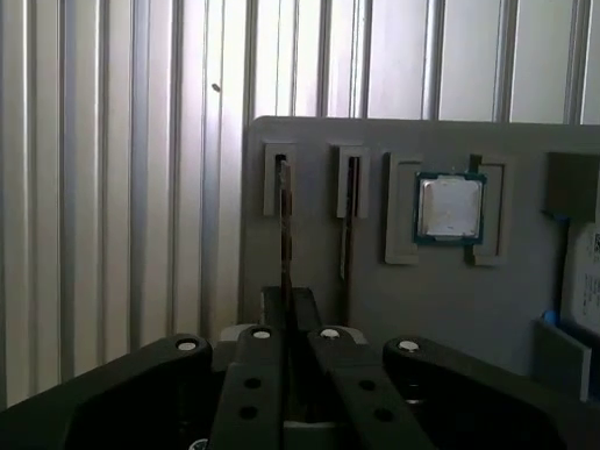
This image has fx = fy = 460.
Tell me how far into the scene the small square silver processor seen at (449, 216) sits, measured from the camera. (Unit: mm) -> Maybe 236 millimeters.
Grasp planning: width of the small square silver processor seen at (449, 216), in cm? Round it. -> Around 3 centimeters across.
